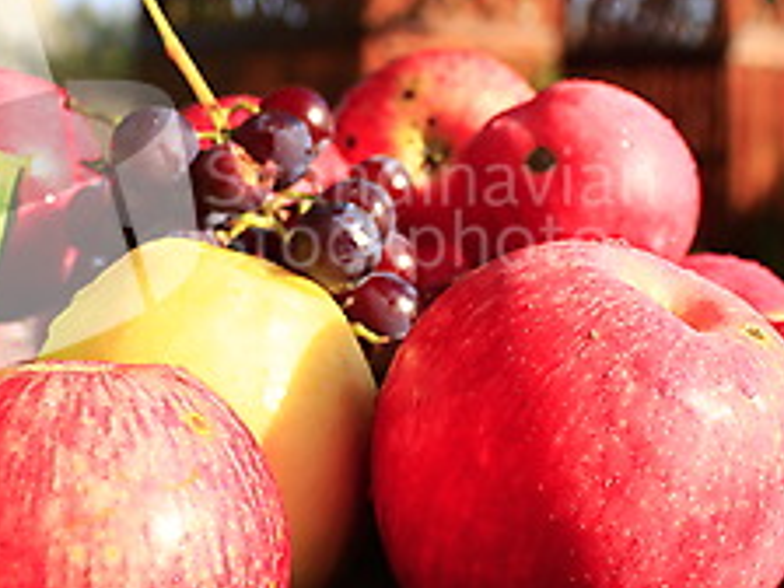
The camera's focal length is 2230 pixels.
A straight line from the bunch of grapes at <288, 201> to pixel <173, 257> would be 1 inch long.
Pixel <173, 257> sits 17 inches from the camera.
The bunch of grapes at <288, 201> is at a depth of 18 inches.
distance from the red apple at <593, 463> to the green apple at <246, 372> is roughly 3 inches
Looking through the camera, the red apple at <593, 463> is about 16 inches away.
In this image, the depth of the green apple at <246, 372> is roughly 17 inches.
